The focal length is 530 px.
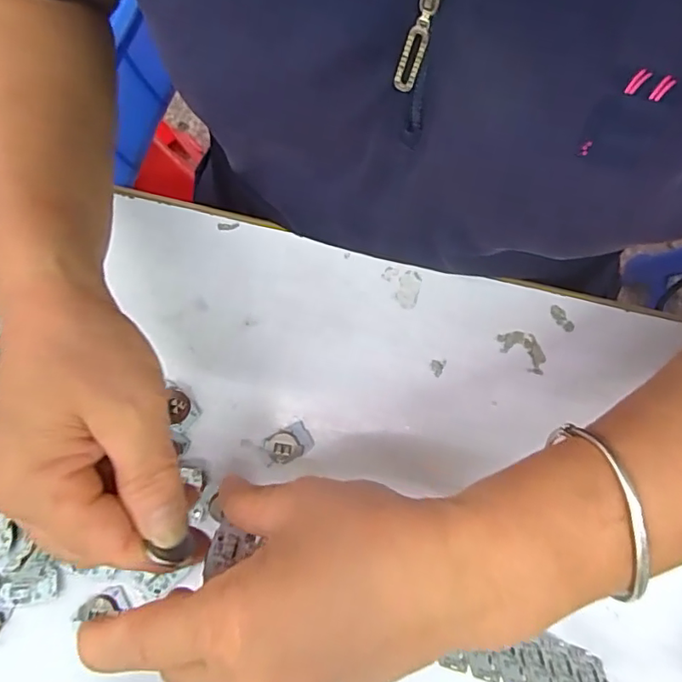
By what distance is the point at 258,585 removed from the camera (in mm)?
194

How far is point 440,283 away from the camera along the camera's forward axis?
32.0 centimetres

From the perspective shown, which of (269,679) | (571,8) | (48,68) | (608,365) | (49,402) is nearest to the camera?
(571,8)

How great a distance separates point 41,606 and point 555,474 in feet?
0.95

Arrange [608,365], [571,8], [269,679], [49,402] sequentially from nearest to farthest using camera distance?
[571,8], [269,679], [49,402], [608,365]

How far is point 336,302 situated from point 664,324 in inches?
7.65

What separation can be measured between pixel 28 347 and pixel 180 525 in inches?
3.53

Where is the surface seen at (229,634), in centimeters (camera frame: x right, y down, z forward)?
(-3.4, 9.2, 18.9)

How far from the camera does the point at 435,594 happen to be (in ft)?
0.63

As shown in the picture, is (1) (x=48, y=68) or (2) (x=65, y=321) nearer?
(2) (x=65, y=321)

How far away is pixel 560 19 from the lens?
0.506 feet

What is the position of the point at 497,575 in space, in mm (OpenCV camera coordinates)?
(55, 79, 190)

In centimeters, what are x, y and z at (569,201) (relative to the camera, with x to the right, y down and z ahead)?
(9.3, -5.7, 20.1)

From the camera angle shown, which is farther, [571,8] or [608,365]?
[608,365]

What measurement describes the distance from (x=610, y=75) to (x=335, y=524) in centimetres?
18.1

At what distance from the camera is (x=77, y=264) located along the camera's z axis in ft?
0.77

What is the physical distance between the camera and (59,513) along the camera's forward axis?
213 mm

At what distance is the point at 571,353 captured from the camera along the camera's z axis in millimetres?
309

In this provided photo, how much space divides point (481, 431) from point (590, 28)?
0.714 ft

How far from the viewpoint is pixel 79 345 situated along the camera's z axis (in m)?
0.21

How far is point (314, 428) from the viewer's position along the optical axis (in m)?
0.32

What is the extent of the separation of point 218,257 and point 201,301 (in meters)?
0.03

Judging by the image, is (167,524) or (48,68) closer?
(167,524)
